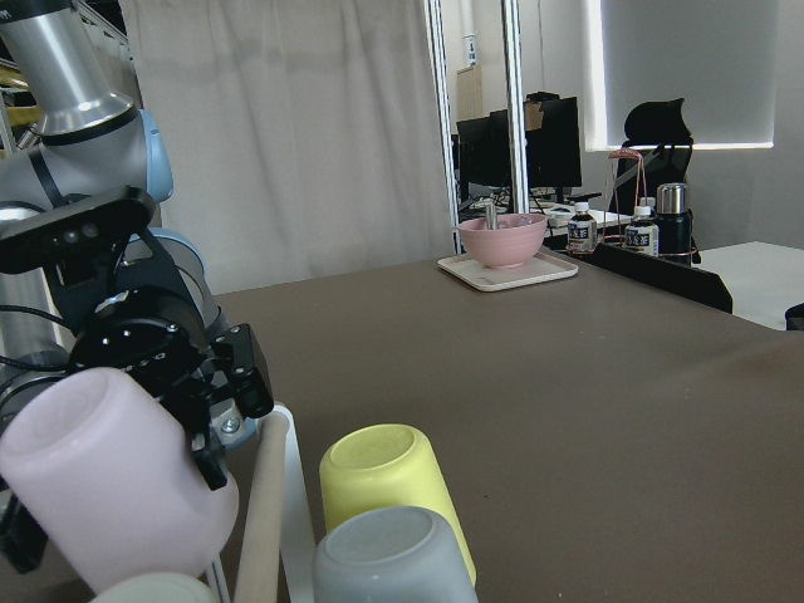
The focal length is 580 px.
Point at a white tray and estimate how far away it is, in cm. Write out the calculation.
Position in the image: (543, 269)
Endpoints: (450, 273), (577, 270)
Size in pixels = sqrt((577 - 450)^2 + (273 - 270)^2) = 127 px
Actual size ≈ 26.0 cm
Depth = focal length * actual size / size in pixels = 580 * 26.0 / 127 = 118.7 cm
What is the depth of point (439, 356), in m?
0.83
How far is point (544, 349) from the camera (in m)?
0.81
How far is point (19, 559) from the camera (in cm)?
24.5
